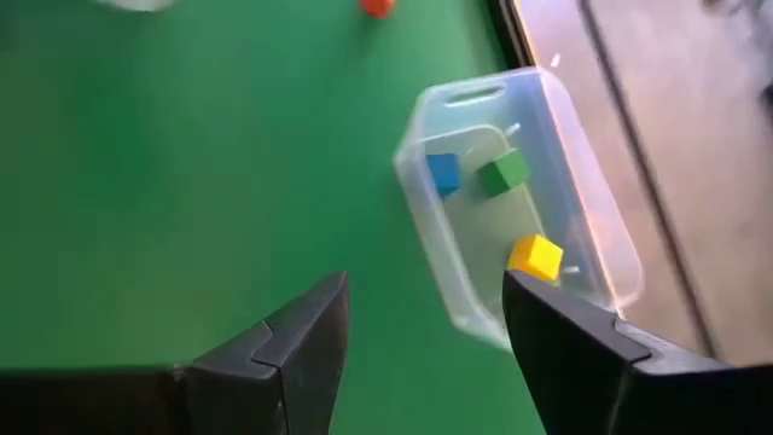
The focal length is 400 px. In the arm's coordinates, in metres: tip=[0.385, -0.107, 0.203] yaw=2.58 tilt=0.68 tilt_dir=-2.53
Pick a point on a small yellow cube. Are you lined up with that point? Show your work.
Small yellow cube: pixel (535, 256)
Going straight down, the gripper lands at: (325, 311)
Error right in the image ≈ 0.167 m
Error up in the image ≈ 0.046 m
Image right, in the arm's axes = (cos(yaw), sin(yaw)) = (cos(2.58), sin(2.58)) = (-0.846, 0.533)
Image up, in the arm's axes = (-sin(yaw), cos(yaw)) = (-0.533, -0.846)
Move = error right · image right + error up · image up = 0.167 · (-0.846, 0.533) + 0.046 · (-0.533, -0.846) = (-0.166, 0.050) m
Goal = tip + move = (0.385, -0.107) + (-0.166, 0.050) = (0.219, -0.057) m
Distance to move = √((-0.166)² + 0.050²) = 0.173 m
Lined up (within 0.02 m)? 0.173 ≥ 0.02, so no
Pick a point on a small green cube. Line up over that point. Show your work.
Small green cube: pixel (507, 172)
Going straight down, the gripper lands at: (325, 311)
Error right in the image ≈ 0.146 m
Error up in the image ≈ 0.119 m
Image right, in the arm's axes = (cos(yaw), sin(yaw)) = (cos(2.58), sin(2.58)) = (-0.846, 0.533)
Image up, in the arm's axes = (-sin(yaw), cos(yaw)) = (-0.533, -0.846)
Move = error right · image right + error up · image up = 0.146 · (-0.846, 0.533) + 0.119 · (-0.533, -0.846) = (-0.187, -0.023) m
Goal = tip + move = (0.385, -0.107) + (-0.187, -0.023) = (0.198, -0.130) m
Distance to move = √((-0.187)² + (-0.023)²) = 0.188 m
Lined up to begin with (within 0.02 m)? 0.188 ≥ 0.02, so no
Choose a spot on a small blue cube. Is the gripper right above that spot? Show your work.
Small blue cube: pixel (443, 173)
Going straight down, the gripper lands at: (325, 311)
Error right in the image ≈ 0.084 m
Error up in the image ≈ 0.108 m
Image right, in the arm's axes = (cos(yaw), sin(yaw)) = (cos(2.58), sin(2.58)) = (-0.846, 0.533)
Image up, in the arm's axes = (-sin(yaw), cos(yaw)) = (-0.533, -0.846)
Move = error right · image right + error up · image up = 0.084 · (-0.846, 0.533) + 0.108 · (-0.533, -0.846) = (-0.129, -0.047) m
Goal = tip + move = (0.385, -0.107) + (-0.129, -0.047) = (0.256, -0.154) m
Distance to move = √((-0.129)² + (-0.047)²) = 0.137 m
Lined up (within 0.02 m)? 0.137 ≥ 0.02, so no
